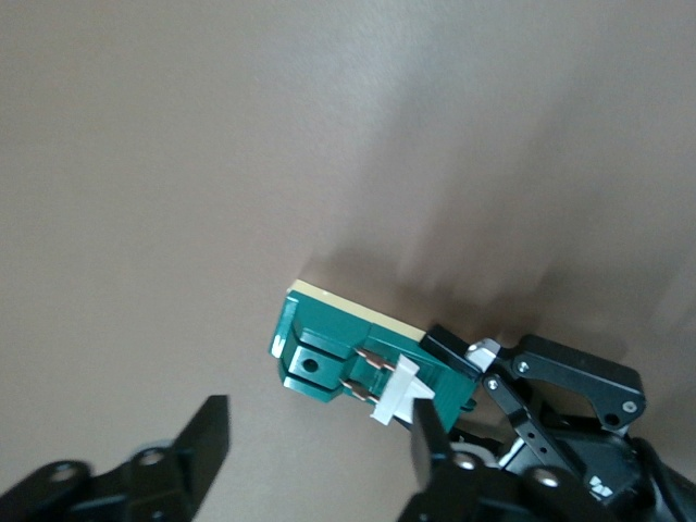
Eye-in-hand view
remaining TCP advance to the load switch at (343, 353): 6cm
